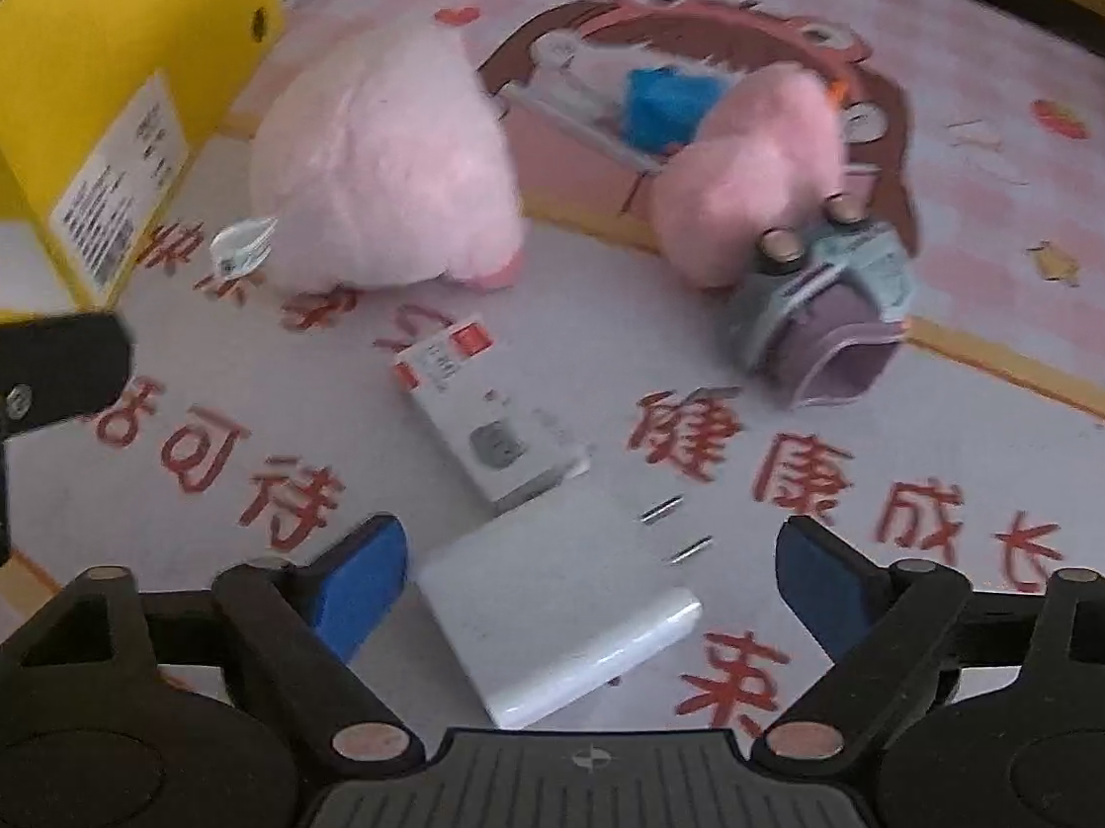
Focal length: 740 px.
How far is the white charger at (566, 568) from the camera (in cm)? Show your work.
True size ≈ 4.3 cm
Opposite edges: (529, 500), (624, 673)
Size in pixels = √((624 - 529)² + (673 - 500)²) = 197 px
Depth = focal length · true size / size in pixels = 740 · 4.3 / 197 = 16.2 cm
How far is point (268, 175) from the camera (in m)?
0.182
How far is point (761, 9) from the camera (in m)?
0.369
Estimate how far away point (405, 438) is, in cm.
19.8
